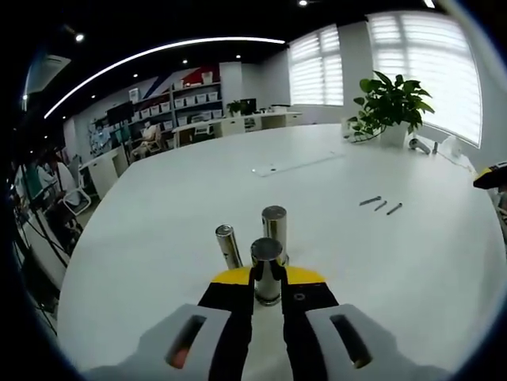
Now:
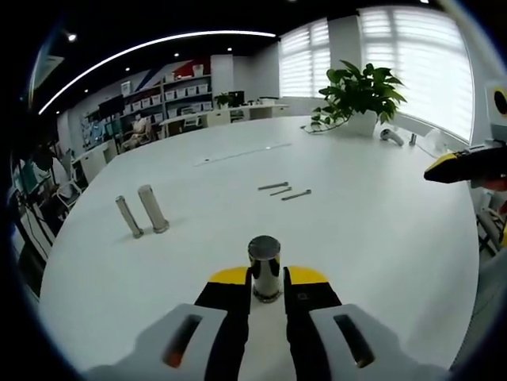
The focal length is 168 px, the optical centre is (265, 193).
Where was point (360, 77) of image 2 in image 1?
[391, 88]
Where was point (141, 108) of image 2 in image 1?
[150, 115]
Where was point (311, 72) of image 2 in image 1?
[323, 79]
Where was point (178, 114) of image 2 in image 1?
[188, 122]
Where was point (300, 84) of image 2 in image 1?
[312, 91]
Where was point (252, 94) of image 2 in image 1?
[263, 102]
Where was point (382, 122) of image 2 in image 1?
[410, 132]
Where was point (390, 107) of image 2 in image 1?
[418, 117]
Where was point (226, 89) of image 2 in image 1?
[237, 96]
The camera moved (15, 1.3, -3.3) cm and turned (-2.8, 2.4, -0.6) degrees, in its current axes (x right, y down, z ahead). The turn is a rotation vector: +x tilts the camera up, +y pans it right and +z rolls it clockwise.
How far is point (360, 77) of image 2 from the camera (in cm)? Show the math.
In image 1: (391, 88)
Lens distortion: too large to triangulate
Depth: about 52.7 cm
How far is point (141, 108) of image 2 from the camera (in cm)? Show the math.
In image 1: (150, 115)
Lens distortion: too large to triangulate
Depth: about 331.0 cm
